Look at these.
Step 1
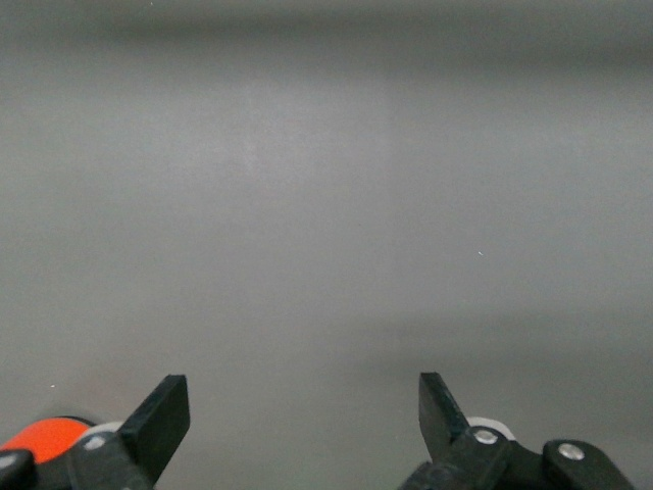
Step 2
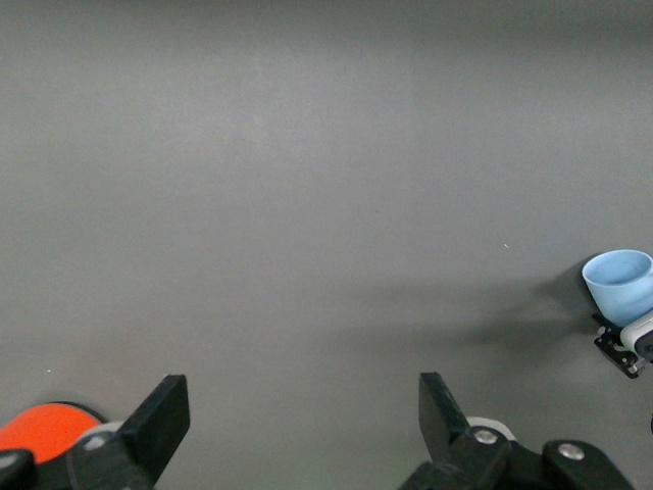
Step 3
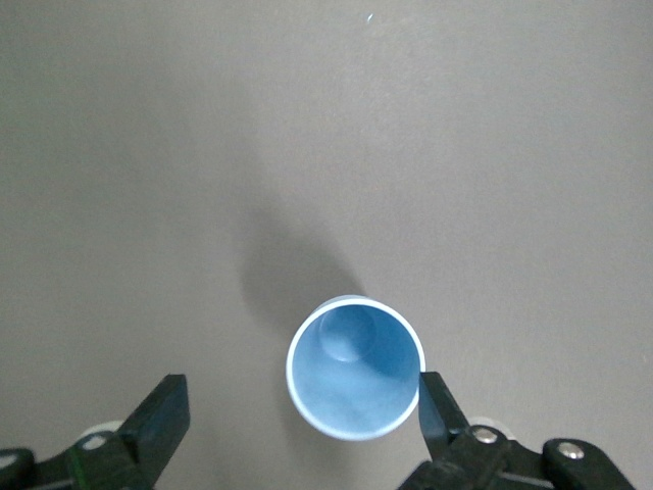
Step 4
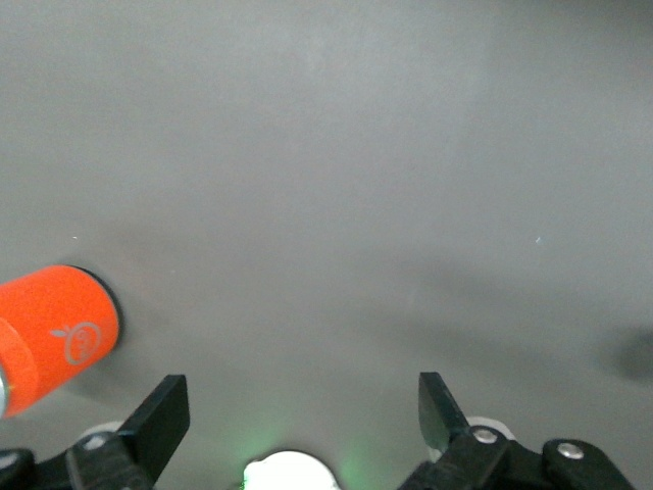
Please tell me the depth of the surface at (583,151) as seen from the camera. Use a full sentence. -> The distance between the lens and the surface at (583,151) is 19.0 in.
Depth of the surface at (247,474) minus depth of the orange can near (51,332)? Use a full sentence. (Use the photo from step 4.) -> The depth of the surface at (247,474) minus the depth of the orange can near (51,332) comes out to 5.2 in.
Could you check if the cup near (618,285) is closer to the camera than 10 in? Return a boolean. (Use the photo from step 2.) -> False
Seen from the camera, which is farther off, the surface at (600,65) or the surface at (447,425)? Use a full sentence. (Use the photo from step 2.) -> Comparing the surface at (447,425) and the surface at (600,65), the more distant object is the surface at (600,65).
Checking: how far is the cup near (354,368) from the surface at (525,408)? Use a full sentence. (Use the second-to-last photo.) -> A straight line from the cup near (354,368) to the surface at (525,408) would be 5.9 in long.
